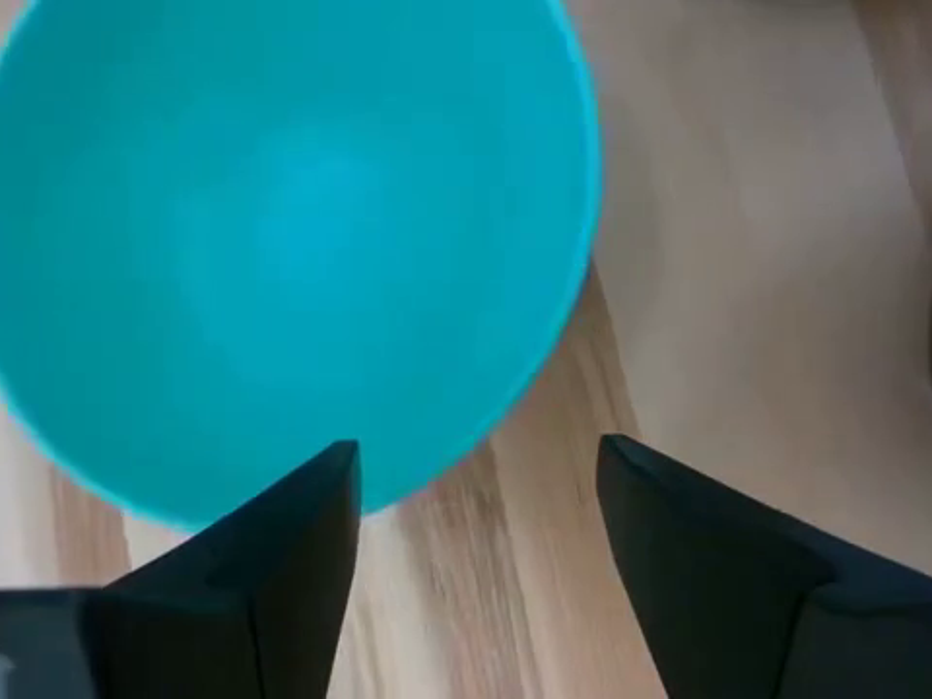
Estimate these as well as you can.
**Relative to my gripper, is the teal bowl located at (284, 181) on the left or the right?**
Left.

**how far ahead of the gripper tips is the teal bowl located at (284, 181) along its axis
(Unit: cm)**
Roughly 11.2 cm.

